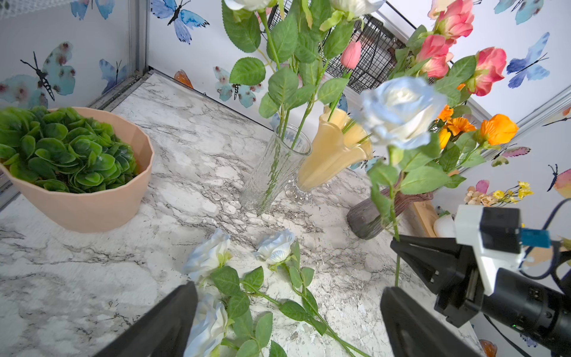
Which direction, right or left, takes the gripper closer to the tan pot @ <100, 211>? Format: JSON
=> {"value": "left"}
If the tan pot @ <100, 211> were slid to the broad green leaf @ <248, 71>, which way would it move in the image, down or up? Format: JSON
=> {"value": "up"}
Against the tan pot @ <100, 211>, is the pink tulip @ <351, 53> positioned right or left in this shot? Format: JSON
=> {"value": "right"}
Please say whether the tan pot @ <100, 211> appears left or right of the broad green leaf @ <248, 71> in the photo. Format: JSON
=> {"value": "left"}
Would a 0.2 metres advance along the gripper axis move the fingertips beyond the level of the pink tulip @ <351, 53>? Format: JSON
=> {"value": false}
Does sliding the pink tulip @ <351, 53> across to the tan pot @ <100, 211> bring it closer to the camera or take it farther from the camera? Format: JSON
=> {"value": "closer"}
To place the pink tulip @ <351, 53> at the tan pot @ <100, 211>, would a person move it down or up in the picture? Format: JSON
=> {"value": "down"}
